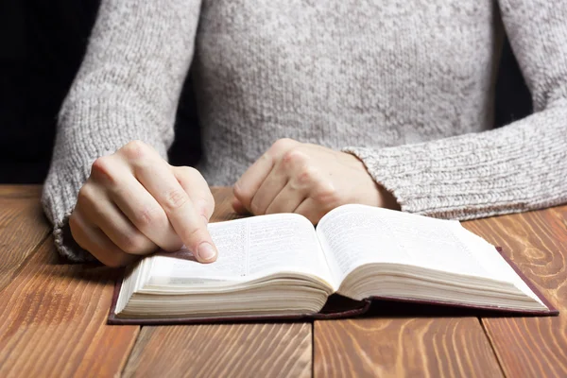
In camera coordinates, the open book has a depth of 65cm.
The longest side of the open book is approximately 26cm.
